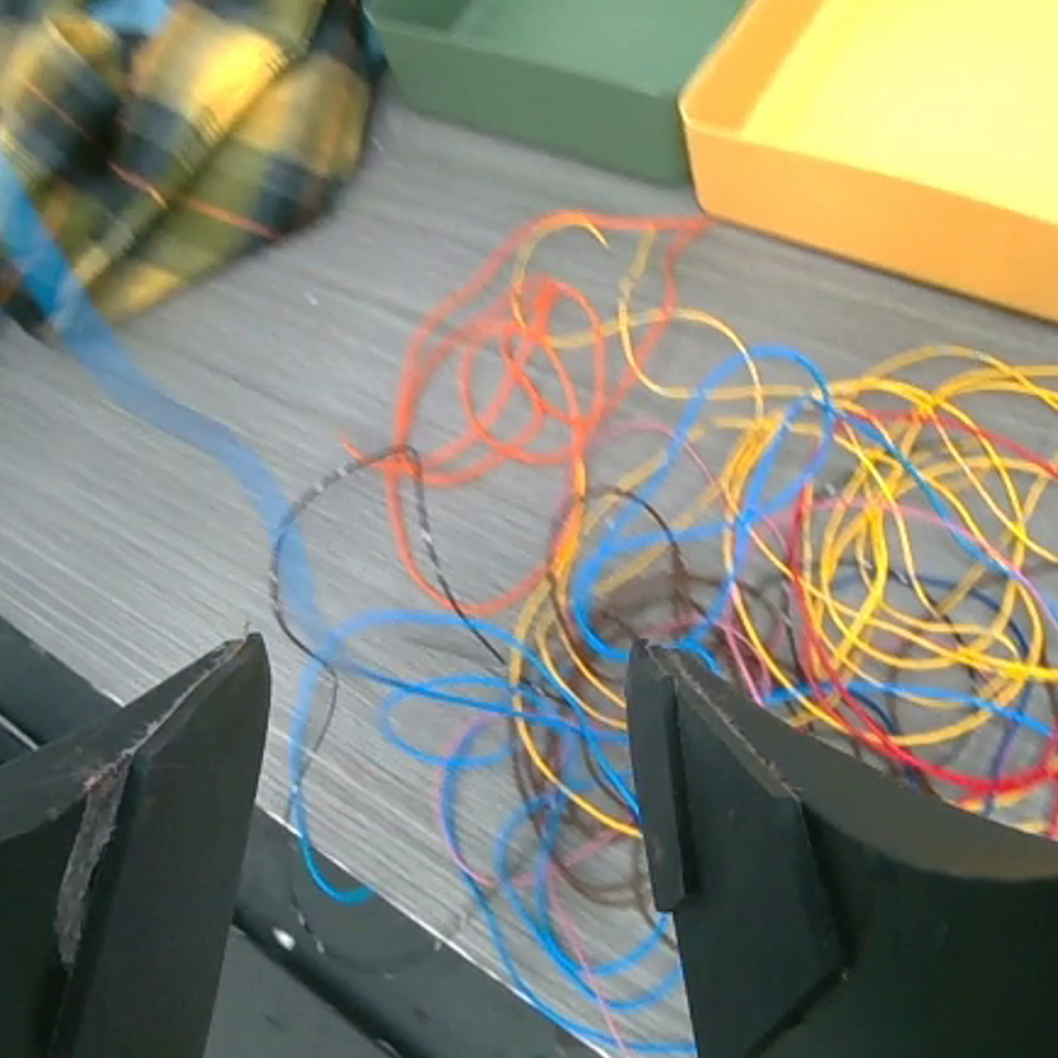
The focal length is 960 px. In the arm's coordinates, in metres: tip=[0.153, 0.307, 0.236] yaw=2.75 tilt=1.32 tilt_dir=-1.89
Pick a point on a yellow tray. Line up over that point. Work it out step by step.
Yellow tray: at (986, 140)
Spot straight below the gripper: (636, 857)
Offset right in the picture ≈ 0.174 m
Offset up in the picture ≈ 0.291 m
Picture right, in the arm's axes = (cos(yaw), sin(yaw)) = (cos(2.75), sin(2.75)) = (-0.924, 0.382)
Picture up, in the arm's axes = (-sin(yaw), cos(yaw)) = (-0.382, -0.924)
Move = offset right * picture right + offset up * picture up = 0.174 * (-0.924, 0.382) + 0.291 * (-0.382, -0.924) = (-0.272, -0.202) m
Goal = tip + move = (0.153, 0.307) + (-0.272, -0.202) = (-0.119, 0.105) m
Distance to move = sqrt((-0.272)^2 + (-0.202)^2) = 0.339 m
Lined up already (within 0.02 m)? 0.339 >= 0.02, so no
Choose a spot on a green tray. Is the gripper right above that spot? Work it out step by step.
Green tray: at (627, 54)
Spot straight below the gripper: (636, 857)
Offset right in the picture ≈ 0.026 m
Offset up in the picture ≈ 0.397 m
Picture right, in the arm's axes = (cos(yaw), sin(yaw)) = (cos(2.75), sin(2.75)) = (-0.924, 0.382)
Picture up, in the arm's axes = (-sin(yaw), cos(yaw)) = (-0.382, -0.924)
Move = offset right * picture right + offset up * picture up = 0.026 * (-0.924, 0.382) + 0.397 * (-0.382, -0.924) = (-0.176, -0.357) m
Goal = tip + move = (0.153, 0.307) + (-0.176, -0.357) = (-0.023, -0.050) m
Distance to move = sqrt((-0.176)^2 + (-0.357)^2) = 0.398 m
Lined up (within 0.02 m)? 0.398 >= 0.02, so no
